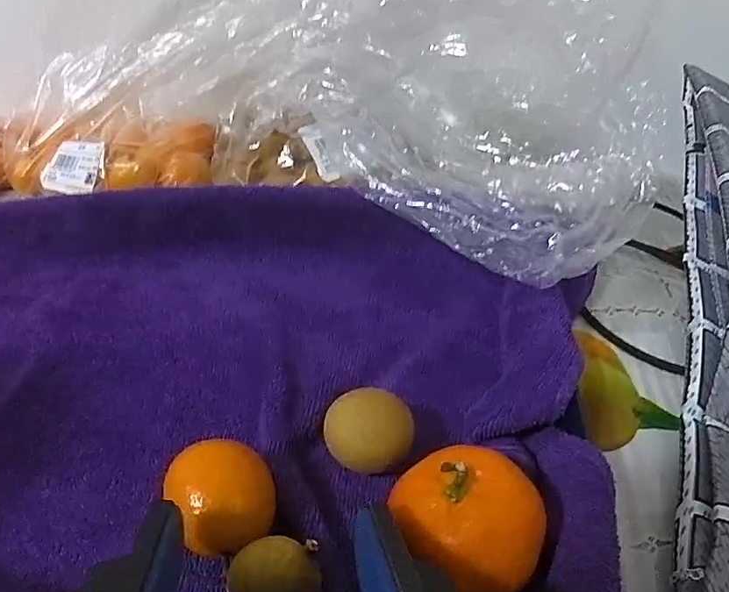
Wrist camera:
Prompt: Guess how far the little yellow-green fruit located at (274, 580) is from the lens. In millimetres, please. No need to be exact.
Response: Approximately 112 millimeters.

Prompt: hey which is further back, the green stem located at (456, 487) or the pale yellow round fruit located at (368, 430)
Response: The pale yellow round fruit is the farther one.

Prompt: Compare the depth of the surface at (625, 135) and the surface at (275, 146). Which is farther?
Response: I think the surface at (275, 146).

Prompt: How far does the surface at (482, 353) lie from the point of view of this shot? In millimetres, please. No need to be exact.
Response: About 197 millimeters.

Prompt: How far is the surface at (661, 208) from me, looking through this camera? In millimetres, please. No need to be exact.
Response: 296 millimeters from the camera.

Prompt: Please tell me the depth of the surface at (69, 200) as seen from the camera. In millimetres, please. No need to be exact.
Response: Approximately 248 millimeters.

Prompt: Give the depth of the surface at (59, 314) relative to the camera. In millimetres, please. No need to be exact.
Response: Its depth is about 222 millimeters.

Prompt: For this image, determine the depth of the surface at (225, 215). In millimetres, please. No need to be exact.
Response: It's roughly 245 millimeters from the lens.

